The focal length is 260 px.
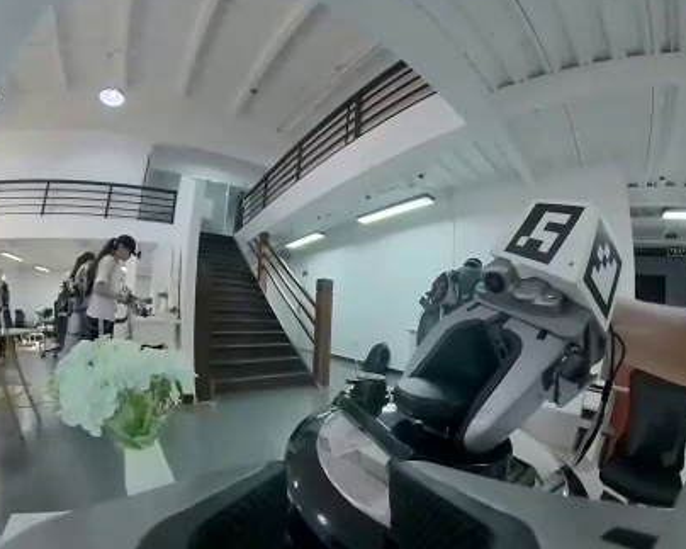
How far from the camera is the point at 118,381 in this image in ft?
0.646

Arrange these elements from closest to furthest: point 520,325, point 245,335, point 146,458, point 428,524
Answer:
point 428,524 → point 520,325 → point 146,458 → point 245,335

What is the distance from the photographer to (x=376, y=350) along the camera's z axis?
3741 millimetres

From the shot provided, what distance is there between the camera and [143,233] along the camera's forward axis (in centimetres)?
454.1

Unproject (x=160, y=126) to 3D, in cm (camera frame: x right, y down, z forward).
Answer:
(-389.9, -345.8, 483.1)

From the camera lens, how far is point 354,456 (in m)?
0.139

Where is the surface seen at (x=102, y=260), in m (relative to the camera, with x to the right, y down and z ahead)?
(-2.070, -0.231, 1.788)

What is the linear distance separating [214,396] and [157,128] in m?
5.936

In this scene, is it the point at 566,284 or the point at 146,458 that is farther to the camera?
the point at 146,458

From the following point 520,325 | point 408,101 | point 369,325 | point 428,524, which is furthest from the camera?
point 369,325

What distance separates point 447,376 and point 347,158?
121.52 inches

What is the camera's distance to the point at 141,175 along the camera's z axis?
15.427 feet

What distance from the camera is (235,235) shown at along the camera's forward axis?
5762 millimetres

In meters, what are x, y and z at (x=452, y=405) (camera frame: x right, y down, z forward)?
(0.076, 0.085, 0.151)

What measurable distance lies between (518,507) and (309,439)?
14.3 centimetres

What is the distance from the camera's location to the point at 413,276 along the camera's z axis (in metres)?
3.514

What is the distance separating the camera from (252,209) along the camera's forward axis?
5.452 meters

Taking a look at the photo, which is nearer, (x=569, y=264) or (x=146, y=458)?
(x=569, y=264)

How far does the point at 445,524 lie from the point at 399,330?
3646 millimetres

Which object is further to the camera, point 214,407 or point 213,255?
point 213,255

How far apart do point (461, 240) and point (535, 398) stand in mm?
3271

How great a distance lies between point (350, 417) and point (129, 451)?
295 millimetres

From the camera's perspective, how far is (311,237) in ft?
15.374
